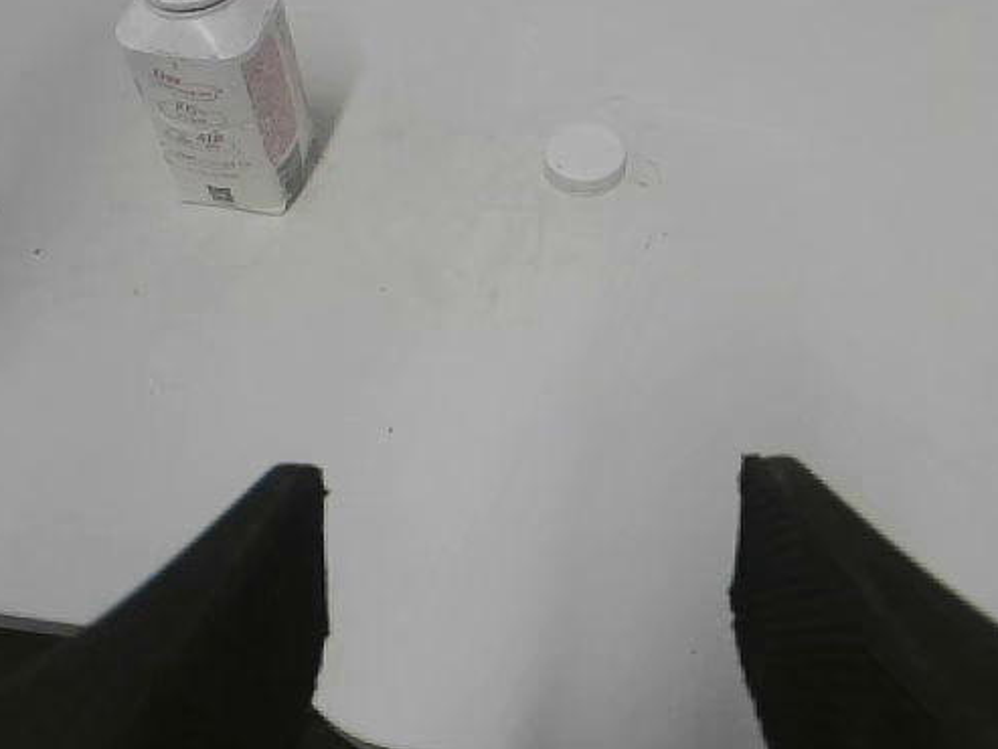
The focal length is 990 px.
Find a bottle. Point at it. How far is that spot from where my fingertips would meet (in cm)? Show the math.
Where the fingertips would meet: pixel (533, 533), depth ≈ 12.1 cm
Bottle: pixel (203, 33), depth ≈ 39.1 cm
Forward = object depth − fingertip depth = 39.1 − 12.1 = 27.0 cm
Right of the fingertips ≈ -13.2 cm
Down from the fingertips ≈ -14.0 cm
Distance = √(forward² + right² + down²) = √(27.0² + (-13.2)² + (-14.0)²) = 33.2 cm
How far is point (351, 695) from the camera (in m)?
0.33
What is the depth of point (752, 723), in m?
0.33
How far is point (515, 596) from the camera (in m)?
0.35
